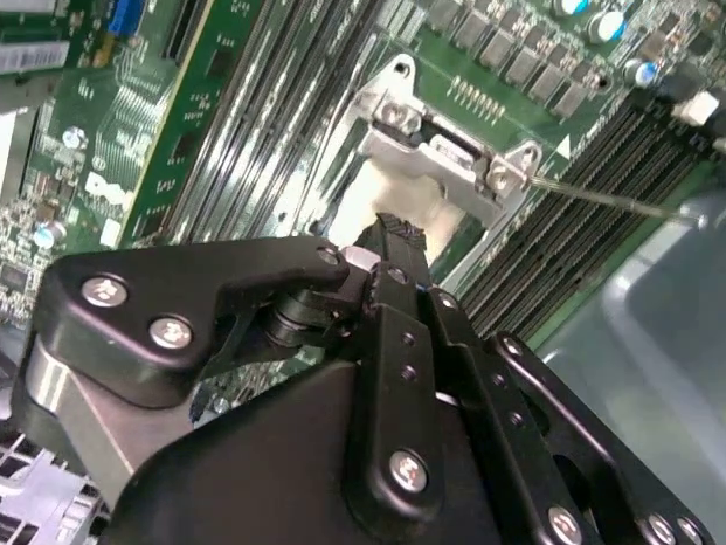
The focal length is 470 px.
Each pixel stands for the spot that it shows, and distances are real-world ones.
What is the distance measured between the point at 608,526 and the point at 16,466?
10.65 inches

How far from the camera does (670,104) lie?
0.148 meters

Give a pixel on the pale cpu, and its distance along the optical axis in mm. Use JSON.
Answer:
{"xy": [375, 198], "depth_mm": 172}

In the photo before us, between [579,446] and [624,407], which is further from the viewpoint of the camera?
[624,407]

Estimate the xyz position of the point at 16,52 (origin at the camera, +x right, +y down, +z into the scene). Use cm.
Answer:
(-8.7, -5.5, 11.5)

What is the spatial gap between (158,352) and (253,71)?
12.3cm

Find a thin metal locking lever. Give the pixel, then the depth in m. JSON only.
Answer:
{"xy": [608, 198], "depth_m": 0.176}

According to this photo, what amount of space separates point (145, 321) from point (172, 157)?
0.102 meters

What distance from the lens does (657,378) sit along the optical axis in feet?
0.514

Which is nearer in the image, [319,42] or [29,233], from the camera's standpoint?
[319,42]

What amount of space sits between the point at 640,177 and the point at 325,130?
117 millimetres

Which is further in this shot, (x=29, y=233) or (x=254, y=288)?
(x=29, y=233)

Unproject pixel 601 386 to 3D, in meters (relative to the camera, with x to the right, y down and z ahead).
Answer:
(0.090, 0.043, 0.175)

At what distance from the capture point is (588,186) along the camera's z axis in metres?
0.174

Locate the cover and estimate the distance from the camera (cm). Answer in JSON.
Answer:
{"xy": [440, 151], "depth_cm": 15.9}

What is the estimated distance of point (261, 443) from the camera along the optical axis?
0.063 m

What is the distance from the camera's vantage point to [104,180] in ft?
0.594

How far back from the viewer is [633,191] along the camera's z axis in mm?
174

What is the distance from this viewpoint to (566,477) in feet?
0.320

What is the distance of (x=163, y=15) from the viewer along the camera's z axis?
152 millimetres
